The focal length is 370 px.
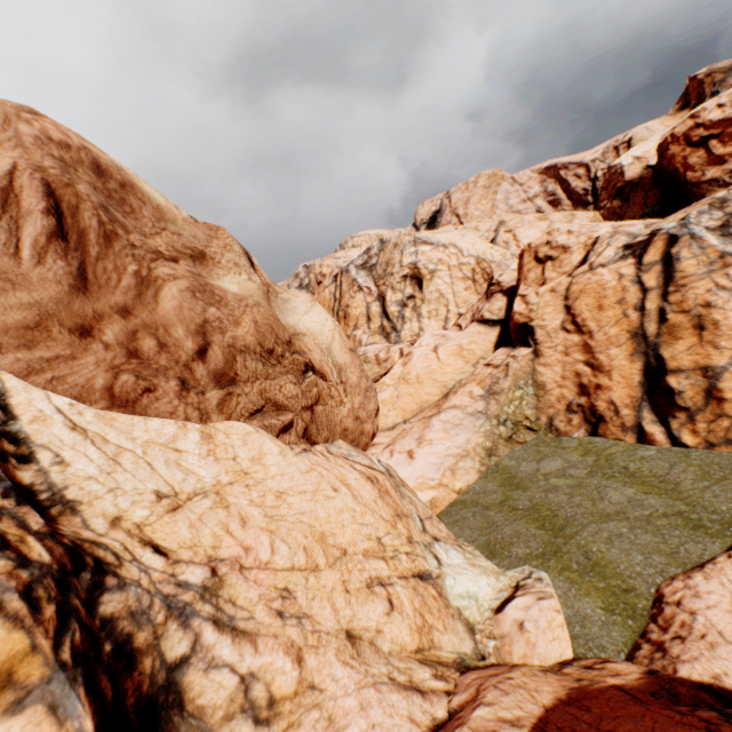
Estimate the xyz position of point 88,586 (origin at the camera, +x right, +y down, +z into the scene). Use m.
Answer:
(-3.19, 2.53, 4.20)

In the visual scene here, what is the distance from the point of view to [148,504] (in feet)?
20.1

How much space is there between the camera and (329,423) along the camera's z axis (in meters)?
13.0

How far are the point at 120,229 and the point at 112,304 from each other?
7.14 ft

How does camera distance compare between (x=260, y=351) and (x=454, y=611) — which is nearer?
(x=454, y=611)

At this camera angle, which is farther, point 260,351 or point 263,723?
point 260,351

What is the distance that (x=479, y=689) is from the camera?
5258 mm

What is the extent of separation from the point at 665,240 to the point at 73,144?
1810 cm

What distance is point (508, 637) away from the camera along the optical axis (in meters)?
6.91

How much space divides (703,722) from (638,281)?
13497 millimetres

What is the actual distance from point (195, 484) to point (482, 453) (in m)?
10.9

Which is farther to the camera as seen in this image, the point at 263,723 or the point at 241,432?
the point at 241,432

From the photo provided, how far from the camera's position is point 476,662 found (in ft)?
21.9

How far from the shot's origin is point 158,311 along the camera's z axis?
8406 millimetres

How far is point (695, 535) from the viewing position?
7.88 metres

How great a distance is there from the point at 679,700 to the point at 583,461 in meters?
8.73

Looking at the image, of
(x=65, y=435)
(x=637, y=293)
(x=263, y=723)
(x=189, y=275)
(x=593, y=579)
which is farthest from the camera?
(x=637, y=293)

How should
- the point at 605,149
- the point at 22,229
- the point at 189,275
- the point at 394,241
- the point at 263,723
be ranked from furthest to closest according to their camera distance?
1. the point at 605,149
2. the point at 394,241
3. the point at 189,275
4. the point at 22,229
5. the point at 263,723

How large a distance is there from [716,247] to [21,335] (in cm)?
1857

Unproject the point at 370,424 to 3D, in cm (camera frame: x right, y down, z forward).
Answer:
(18, 265, 1645)

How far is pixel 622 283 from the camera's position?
1391cm

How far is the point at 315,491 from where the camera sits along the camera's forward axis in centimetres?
852

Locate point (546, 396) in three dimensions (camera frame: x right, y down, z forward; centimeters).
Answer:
(756, 127, 1537)
